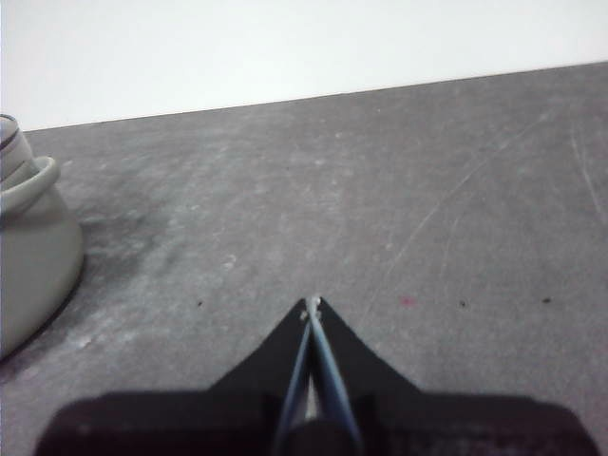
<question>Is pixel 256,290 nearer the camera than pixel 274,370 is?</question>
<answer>No.</answer>
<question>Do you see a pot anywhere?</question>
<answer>Yes.</answer>
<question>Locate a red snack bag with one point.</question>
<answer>I can't answer that: there isn't a red snack bag in the photo.</answer>
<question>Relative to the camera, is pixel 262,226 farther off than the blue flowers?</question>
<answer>I can't tell, because I don't see any blue flowers.</answer>
